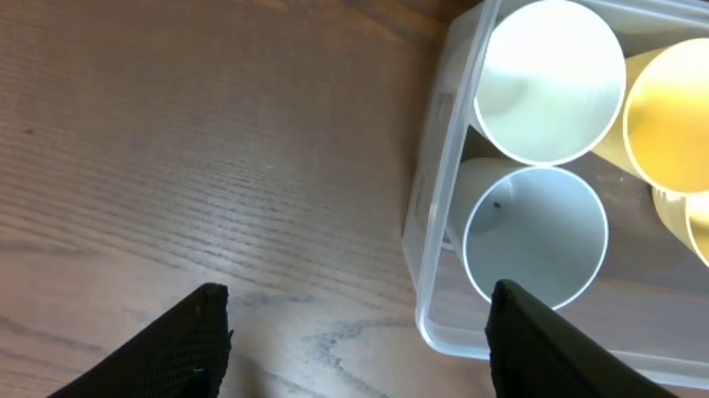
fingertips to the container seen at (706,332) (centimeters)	39
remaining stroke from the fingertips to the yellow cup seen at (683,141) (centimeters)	16
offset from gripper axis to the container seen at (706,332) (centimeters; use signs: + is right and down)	(28, 22)
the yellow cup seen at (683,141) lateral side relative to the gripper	right
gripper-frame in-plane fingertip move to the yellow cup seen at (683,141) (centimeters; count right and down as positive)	(18, 4)
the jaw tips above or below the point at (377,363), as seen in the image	above
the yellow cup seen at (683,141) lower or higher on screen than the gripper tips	higher
